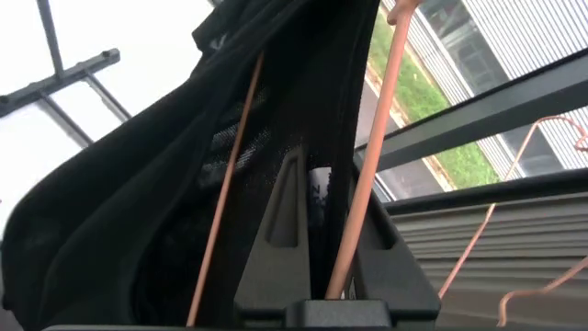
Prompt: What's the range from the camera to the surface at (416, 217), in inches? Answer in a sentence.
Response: Seen from the camera, the surface at (416, 217) lies at a depth of 50.7 inches.

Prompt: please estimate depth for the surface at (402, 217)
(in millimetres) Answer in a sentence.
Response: The camera is separated from the surface at (402, 217) by 1334 millimetres.

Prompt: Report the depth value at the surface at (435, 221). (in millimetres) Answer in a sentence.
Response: The distance from the camera to the surface at (435, 221) is 1222 millimetres.

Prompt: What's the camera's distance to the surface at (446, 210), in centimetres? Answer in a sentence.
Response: The surface at (446, 210) lies at roughly 120.6 centimetres from the camera.

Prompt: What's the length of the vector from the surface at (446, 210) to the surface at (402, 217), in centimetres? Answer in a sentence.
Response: Going straight from the surface at (446, 210) to the surface at (402, 217) covers 18.9 centimetres.

